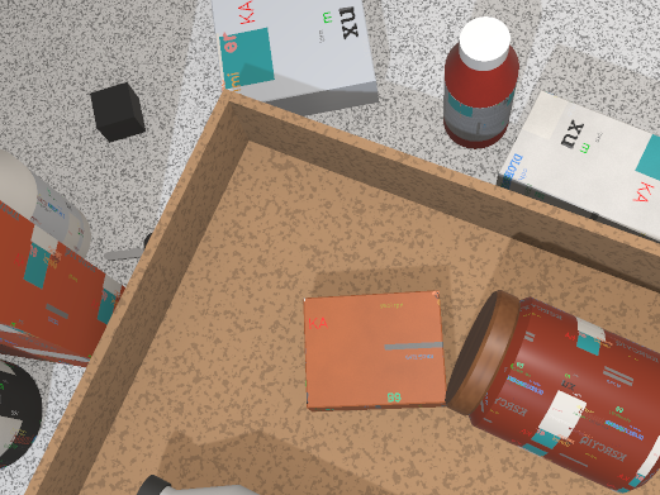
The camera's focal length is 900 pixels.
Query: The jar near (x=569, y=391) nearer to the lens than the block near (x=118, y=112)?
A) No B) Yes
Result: B)
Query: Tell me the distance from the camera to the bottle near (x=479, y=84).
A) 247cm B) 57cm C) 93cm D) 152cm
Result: B)
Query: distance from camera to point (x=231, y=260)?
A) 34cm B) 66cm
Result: B)
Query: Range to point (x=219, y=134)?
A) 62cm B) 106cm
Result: A)
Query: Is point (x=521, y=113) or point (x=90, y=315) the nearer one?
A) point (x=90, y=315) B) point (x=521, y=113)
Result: A)
